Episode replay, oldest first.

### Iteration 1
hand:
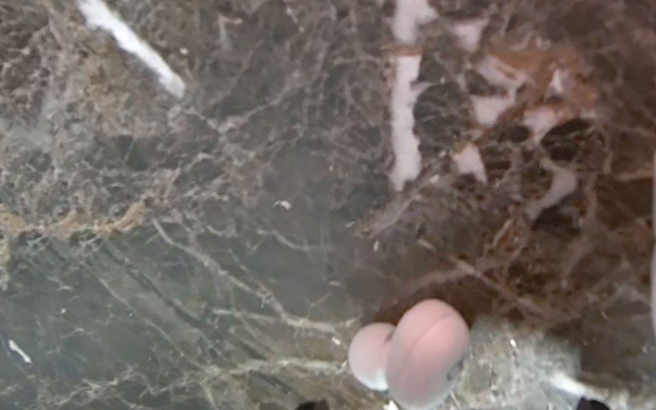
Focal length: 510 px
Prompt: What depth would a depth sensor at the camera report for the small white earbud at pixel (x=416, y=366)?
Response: About 4.0 inches

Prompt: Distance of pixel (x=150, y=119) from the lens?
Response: About 5.2 inches

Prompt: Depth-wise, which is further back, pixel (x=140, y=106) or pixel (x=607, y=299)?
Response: Pixel (x=140, y=106)

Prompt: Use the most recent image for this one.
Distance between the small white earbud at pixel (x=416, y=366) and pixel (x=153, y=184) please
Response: About 3.0 inches

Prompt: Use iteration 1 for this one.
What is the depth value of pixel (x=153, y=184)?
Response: About 5.5 inches


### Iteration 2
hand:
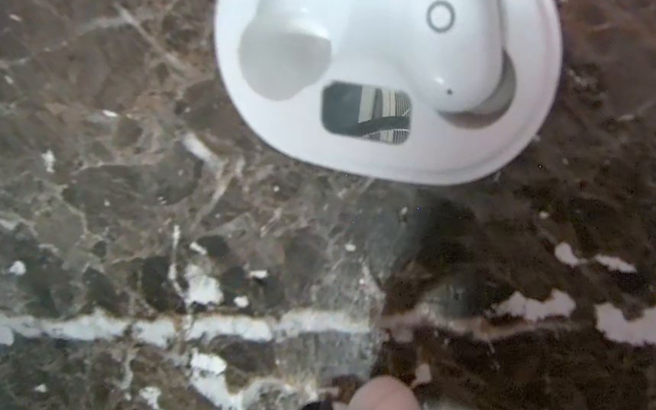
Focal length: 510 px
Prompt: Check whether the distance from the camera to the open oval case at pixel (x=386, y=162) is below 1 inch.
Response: No

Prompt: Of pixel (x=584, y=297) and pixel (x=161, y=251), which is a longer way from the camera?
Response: Pixel (x=161, y=251)

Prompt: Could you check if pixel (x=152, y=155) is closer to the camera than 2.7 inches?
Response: No


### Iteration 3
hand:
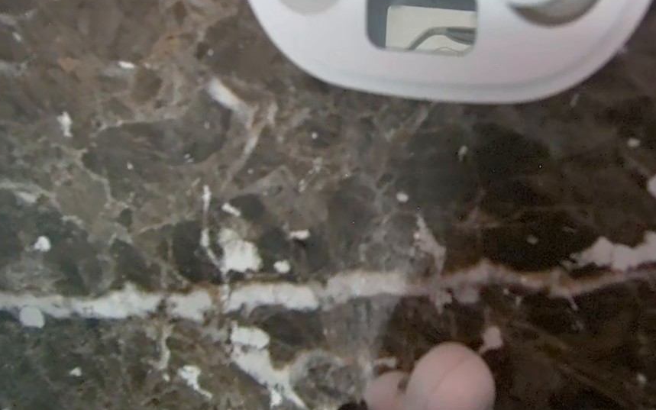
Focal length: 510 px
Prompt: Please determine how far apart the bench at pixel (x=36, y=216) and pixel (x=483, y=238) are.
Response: About 4.3 inches

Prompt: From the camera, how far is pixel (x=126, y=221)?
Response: About 5.1 inches

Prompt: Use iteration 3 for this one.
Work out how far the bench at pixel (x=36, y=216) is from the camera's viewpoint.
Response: About 5.6 inches

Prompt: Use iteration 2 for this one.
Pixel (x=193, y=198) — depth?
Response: About 5.1 inches

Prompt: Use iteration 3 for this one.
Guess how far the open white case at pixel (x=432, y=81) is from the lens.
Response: About 2.7 inches

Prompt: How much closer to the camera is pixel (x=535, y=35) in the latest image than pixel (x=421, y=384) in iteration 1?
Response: 1.7 inches

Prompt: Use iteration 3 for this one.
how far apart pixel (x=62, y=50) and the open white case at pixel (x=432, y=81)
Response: About 3.6 inches

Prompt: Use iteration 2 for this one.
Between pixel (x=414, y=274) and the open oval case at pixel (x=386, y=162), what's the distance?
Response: About 1.2 inches

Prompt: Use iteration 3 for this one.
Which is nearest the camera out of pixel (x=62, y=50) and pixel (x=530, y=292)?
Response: Pixel (x=530, y=292)

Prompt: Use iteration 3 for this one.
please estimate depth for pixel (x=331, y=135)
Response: About 3.9 inches

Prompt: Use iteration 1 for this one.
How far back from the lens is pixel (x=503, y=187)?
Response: About 3.8 inches

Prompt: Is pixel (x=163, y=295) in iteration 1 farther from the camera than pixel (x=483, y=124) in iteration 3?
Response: Yes

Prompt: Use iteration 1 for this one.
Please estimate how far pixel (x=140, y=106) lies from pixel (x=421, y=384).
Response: About 3.4 inches

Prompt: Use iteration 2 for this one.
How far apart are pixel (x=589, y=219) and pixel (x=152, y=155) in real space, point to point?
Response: About 3.8 inches

